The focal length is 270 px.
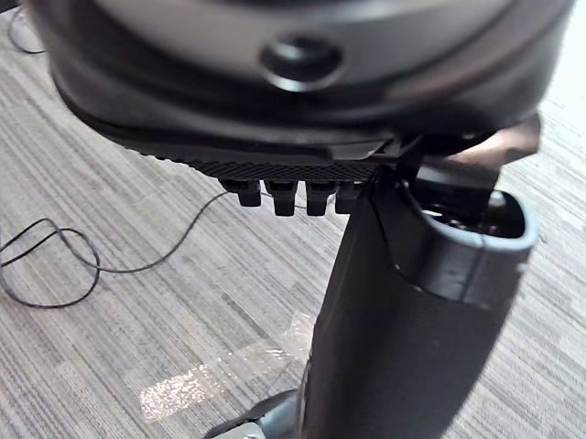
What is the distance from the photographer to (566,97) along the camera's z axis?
96.0cm

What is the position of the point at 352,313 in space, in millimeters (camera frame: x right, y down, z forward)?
(11, 19, 66)

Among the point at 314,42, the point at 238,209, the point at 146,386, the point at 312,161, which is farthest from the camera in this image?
the point at 238,209

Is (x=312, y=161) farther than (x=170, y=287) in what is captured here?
No

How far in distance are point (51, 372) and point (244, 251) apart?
1.508ft

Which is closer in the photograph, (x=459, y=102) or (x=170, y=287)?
(x=459, y=102)

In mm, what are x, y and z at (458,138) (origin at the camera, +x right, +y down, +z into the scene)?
(30, -19, 54)

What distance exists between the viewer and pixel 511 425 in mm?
574

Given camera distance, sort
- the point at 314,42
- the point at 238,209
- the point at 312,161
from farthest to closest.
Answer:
the point at 238,209, the point at 312,161, the point at 314,42

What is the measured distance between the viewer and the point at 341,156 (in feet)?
0.20

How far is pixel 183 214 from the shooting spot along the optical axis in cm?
71.0

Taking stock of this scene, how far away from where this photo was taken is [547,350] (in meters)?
0.63

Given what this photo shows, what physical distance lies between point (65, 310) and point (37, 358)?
0.10m

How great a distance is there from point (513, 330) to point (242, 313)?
637mm

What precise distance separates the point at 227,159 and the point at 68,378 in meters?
0.74

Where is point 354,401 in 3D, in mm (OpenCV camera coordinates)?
(13, 43, 70)

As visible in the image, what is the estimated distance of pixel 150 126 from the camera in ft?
0.18

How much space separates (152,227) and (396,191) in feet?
2.48

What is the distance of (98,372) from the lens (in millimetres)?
562

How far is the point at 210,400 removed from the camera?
0.56 metres

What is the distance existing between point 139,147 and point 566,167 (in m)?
1.17

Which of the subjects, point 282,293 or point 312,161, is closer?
point 312,161

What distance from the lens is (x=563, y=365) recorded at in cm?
62.5
